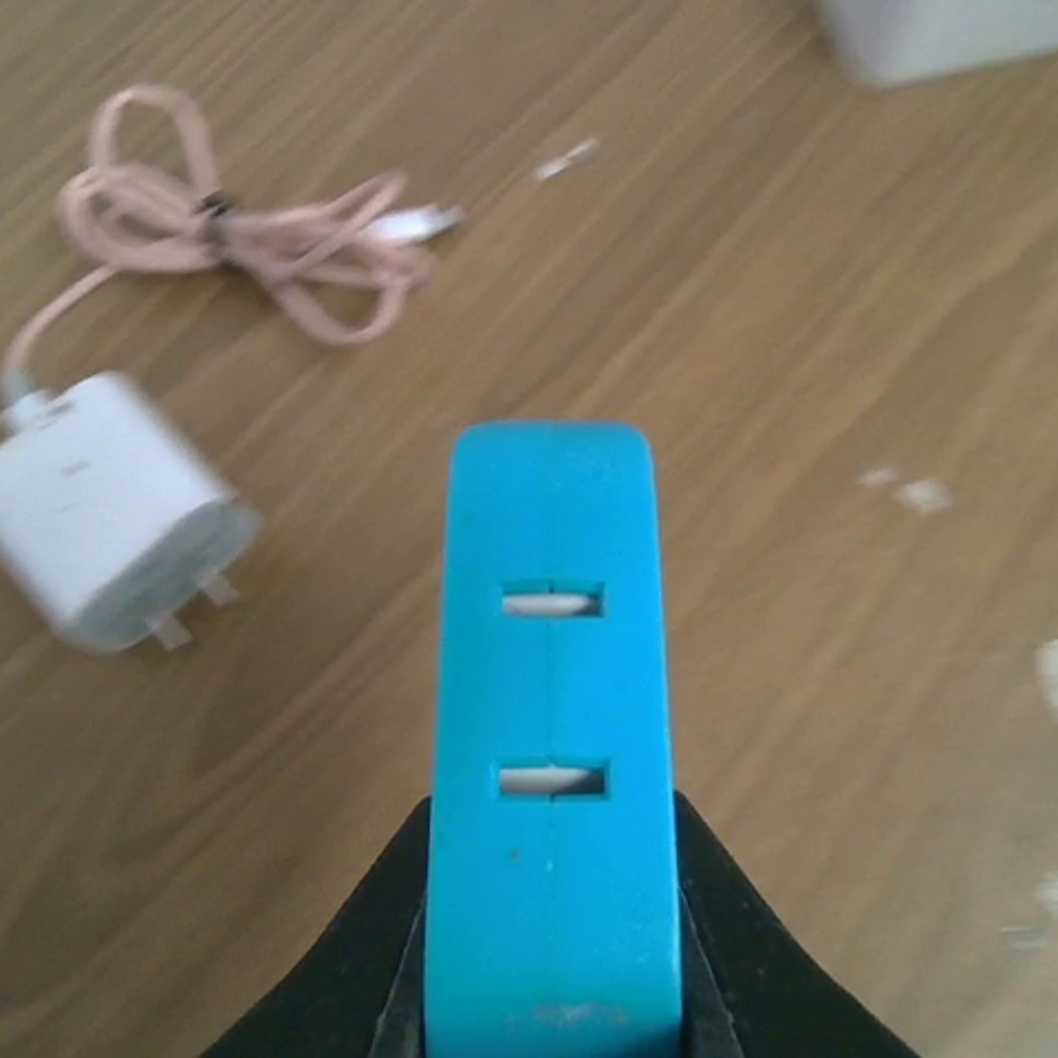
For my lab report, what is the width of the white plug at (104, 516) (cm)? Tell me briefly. The breadth of the white plug at (104, 516) is about 4.3 centimeters.
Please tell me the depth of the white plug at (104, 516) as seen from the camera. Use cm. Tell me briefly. The camera is separated from the white plug at (104, 516) by 17.3 centimeters.
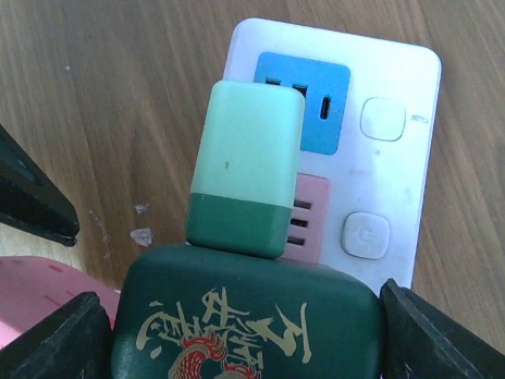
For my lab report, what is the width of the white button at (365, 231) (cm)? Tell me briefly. The breadth of the white button at (365, 231) is about 1.5 centimeters.
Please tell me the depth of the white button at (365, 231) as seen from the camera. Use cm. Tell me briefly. The camera is separated from the white button at (365, 231) by 14.5 centimeters.
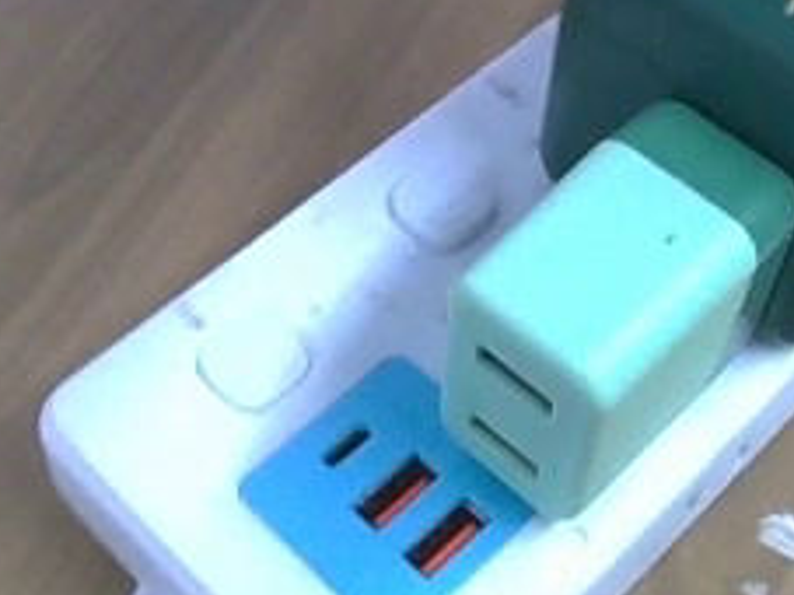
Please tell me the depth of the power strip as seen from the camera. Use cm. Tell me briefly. The camera is separated from the power strip by 19.6 centimeters.
